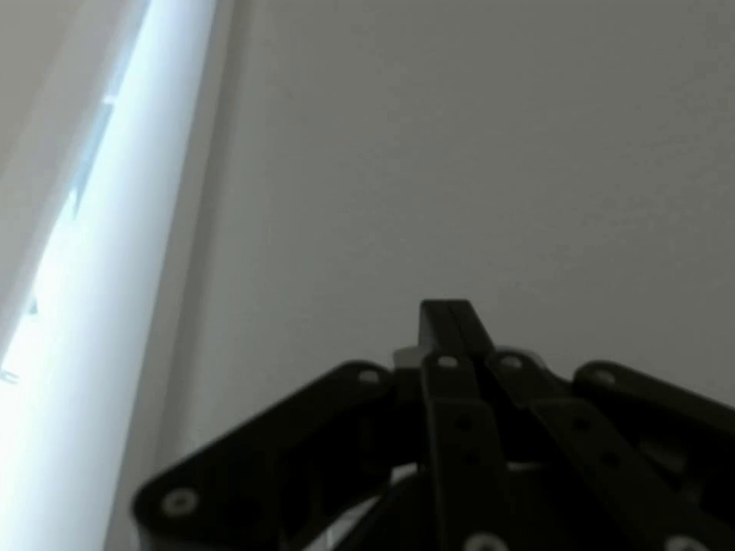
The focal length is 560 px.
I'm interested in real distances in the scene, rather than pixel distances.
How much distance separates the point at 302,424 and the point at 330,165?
0.200 metres

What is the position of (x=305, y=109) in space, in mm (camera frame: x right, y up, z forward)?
(-35, 95, 318)

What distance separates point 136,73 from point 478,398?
0.332m

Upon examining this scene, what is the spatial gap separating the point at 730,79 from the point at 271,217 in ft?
0.661

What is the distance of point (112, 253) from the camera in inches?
11.14

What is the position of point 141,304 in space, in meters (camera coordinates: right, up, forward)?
(-0.108, -0.014, 0.262)

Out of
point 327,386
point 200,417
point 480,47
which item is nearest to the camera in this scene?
point 327,386

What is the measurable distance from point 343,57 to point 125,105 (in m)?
0.136

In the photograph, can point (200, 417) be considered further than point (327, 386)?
Yes

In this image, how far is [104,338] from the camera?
25.7 centimetres

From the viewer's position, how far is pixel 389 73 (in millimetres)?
308

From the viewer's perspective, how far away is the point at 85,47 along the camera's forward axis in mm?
318

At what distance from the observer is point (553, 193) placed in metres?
0.227

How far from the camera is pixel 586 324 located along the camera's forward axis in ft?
0.641

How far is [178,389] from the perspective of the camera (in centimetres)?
24.6

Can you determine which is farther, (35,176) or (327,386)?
(35,176)

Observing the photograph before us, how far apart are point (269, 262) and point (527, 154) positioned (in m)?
0.125

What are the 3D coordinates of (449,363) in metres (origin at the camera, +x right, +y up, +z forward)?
(0.018, -0.020, 0.127)

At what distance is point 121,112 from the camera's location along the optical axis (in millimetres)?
334

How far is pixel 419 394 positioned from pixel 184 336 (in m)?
0.170

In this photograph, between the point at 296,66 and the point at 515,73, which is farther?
the point at 296,66

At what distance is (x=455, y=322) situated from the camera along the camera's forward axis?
15.0 cm

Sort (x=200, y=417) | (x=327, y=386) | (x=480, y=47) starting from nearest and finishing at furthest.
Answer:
(x=327, y=386)
(x=200, y=417)
(x=480, y=47)
